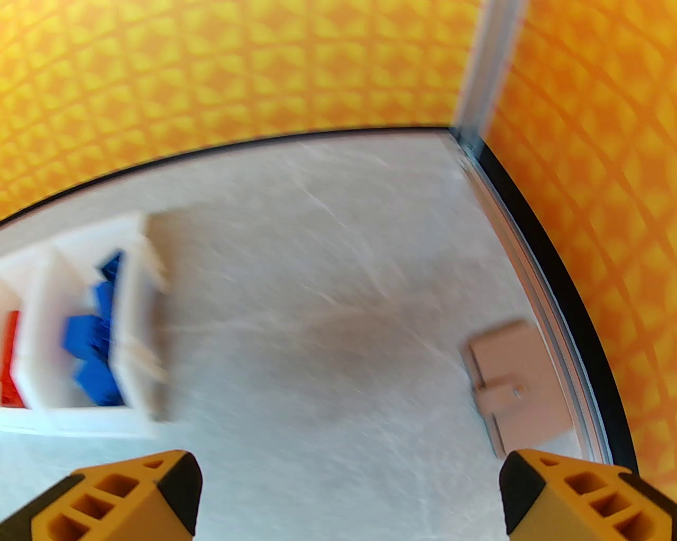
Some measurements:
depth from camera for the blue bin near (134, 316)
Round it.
23 cm

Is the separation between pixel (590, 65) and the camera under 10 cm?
No

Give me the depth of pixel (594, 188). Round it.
29 cm

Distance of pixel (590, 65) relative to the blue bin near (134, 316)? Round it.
48 cm

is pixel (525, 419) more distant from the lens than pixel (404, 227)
No

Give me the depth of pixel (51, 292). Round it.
24 cm

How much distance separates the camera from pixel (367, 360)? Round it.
29 cm

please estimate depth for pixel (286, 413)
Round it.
26 cm

